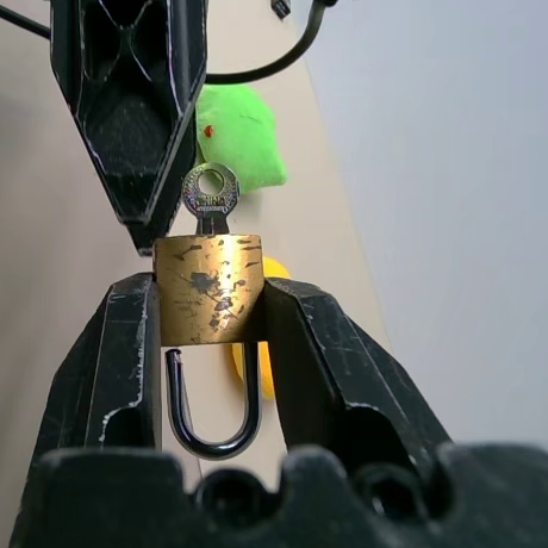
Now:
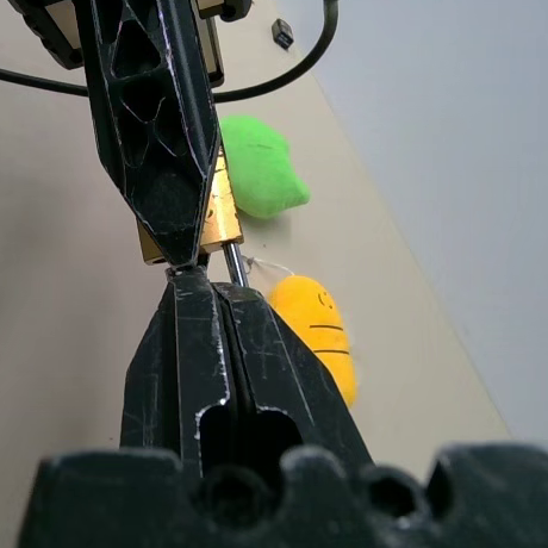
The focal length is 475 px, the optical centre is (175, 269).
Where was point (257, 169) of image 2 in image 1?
[242, 141]
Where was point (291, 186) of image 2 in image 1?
[272, 165]
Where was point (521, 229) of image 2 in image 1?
[471, 248]
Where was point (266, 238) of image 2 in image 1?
[237, 214]
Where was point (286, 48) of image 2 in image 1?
[282, 18]
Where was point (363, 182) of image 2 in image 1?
[334, 176]
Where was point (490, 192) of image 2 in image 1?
[450, 207]
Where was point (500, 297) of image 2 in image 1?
[439, 309]
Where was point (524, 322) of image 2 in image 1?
[456, 336]
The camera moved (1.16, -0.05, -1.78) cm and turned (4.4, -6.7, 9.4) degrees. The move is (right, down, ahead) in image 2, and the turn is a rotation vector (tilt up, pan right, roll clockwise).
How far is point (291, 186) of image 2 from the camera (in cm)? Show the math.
Same point in image 1: (272, 165)
Lens distortion: small
Corrected for the turn = (272, 165) rotated by (-4.4, 6.7, -9.4) degrees = (314, 181)
Parallax in x = 314 - 291 = 23 px
Pixels from centre = 314 - 175 = 139 px
Depth = (focal length × move right - pixels from centre × move ahead) / parallax = (475 × 1.16 - 139 × (-1.78)) / 23 = (551 - (-247.42)) / 23 = 798.42 / 23 = 34.7 cm
